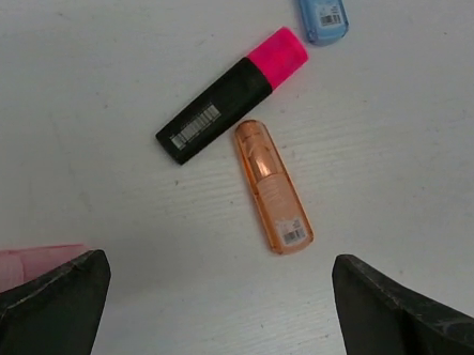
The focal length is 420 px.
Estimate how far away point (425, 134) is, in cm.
28.3
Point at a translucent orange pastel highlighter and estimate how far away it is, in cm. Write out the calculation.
Pixel: (280, 211)
Opposite edges: (244, 122), (296, 250)
Apparent size = √((296 − 244)² + (250 − 122)²) = 138 px
Real size ≈ 8.3 cm
Depth = focal length × real size ÷ apparent size = 420 × 8.3 ÷ 138 = 25.3 cm
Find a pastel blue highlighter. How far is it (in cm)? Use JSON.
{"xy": [323, 14], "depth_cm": 26.0}
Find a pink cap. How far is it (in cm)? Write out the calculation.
Pixel: (280, 56)
Opposite edges: (262, 71), (300, 40)
Apparent size = √((300 − 262)² + (71 − 40)²) = 49 px
Real size ≈ 3.1 cm
Depth = focal length × real size ÷ apparent size = 420 × 3.1 ÷ 49 = 26.6 cm
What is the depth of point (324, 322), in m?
0.270
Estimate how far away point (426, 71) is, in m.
0.284
